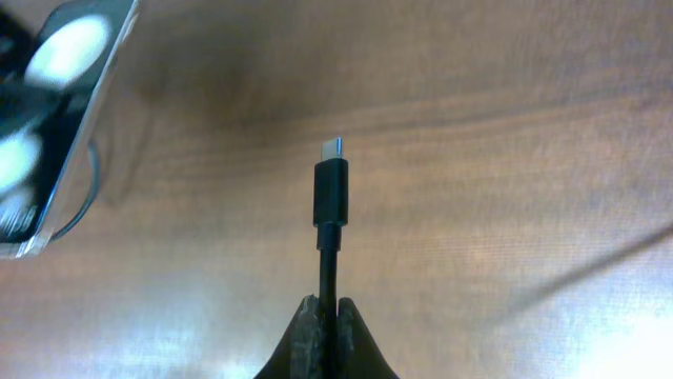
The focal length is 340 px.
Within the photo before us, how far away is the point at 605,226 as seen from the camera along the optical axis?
208mm

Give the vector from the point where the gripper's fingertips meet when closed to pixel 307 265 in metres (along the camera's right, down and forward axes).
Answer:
(-0.021, 0.028, 0.183)

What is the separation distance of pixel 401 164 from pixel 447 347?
0.439 ft

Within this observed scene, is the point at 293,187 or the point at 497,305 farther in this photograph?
the point at 293,187

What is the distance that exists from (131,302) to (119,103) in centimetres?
20.7

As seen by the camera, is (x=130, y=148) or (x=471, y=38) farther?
(x=130, y=148)

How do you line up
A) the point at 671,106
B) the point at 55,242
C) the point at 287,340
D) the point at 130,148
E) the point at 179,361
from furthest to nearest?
1. the point at 55,242
2. the point at 130,148
3. the point at 179,361
4. the point at 671,106
5. the point at 287,340

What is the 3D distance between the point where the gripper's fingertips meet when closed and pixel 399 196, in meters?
0.168

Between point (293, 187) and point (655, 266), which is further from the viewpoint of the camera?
point (293, 187)

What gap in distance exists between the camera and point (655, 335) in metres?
0.199

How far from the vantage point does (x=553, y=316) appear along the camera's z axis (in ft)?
0.711

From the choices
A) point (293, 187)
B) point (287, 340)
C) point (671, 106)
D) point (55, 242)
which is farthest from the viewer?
point (55, 242)

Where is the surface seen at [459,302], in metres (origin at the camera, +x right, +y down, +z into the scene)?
(0.087, 0.080, 0.237)

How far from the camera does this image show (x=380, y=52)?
260 millimetres

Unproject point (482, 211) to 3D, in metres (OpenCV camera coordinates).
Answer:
(0.102, 0.016, 0.233)

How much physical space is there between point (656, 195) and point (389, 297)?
17.6cm

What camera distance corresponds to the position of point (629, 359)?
203 mm

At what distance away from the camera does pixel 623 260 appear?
0.205 m

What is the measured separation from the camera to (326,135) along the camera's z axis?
274mm

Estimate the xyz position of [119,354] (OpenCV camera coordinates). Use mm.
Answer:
(-222, 172, 350)

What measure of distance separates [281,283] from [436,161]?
0.159m

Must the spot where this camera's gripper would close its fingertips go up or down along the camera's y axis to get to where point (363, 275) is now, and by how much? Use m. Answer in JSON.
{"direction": "down", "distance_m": 0.032}

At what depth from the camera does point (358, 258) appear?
0.263 m

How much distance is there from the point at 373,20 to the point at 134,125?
0.260 metres

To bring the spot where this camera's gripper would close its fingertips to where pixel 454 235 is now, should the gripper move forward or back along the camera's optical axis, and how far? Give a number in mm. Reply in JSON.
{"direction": "forward", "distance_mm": 144}

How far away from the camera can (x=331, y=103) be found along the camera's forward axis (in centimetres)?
27.3

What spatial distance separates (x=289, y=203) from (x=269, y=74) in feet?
0.371
